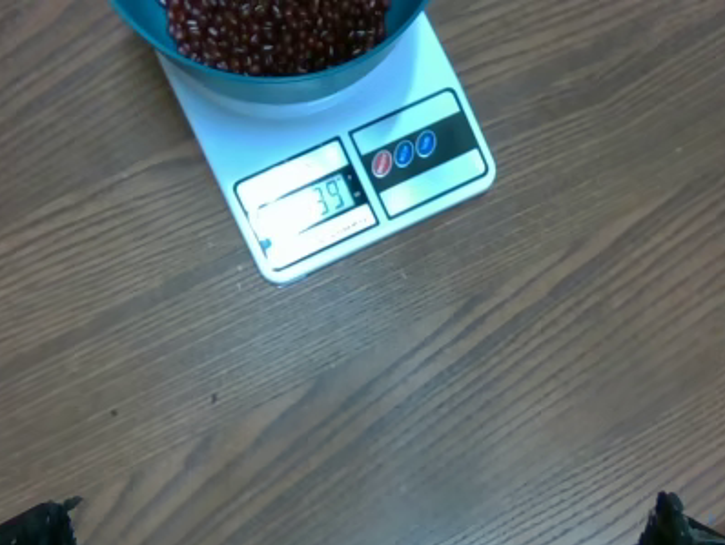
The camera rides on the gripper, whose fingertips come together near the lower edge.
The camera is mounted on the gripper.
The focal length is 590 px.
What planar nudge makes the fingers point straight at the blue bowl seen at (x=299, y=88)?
Roughly 0.032 m to the left and 0.052 m up.
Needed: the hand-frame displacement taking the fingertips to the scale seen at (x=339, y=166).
It needs 0.016 m to the left, 0.007 m up and 0.276 m forward.
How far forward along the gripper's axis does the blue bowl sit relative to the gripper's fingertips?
Estimated 0.232 m.
